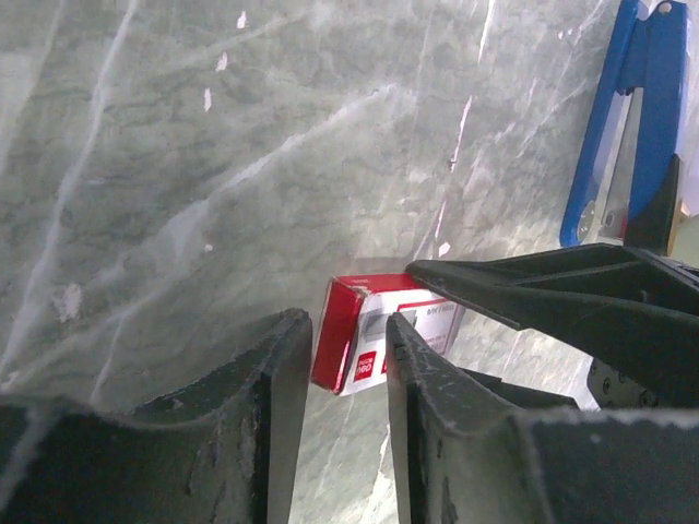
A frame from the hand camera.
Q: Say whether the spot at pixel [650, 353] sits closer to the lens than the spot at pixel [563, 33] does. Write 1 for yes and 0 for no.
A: 1
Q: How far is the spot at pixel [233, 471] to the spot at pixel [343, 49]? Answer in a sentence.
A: The distance of the spot at pixel [233, 471] from the spot at pixel [343, 49] is about 4.4 in.
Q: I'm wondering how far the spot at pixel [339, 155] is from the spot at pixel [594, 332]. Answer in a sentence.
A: A string stretched from the spot at pixel [594, 332] to the spot at pixel [339, 155] would measure 3.5 in.
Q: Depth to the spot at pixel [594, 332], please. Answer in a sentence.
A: The range from the camera to the spot at pixel [594, 332] is 5.1 in.
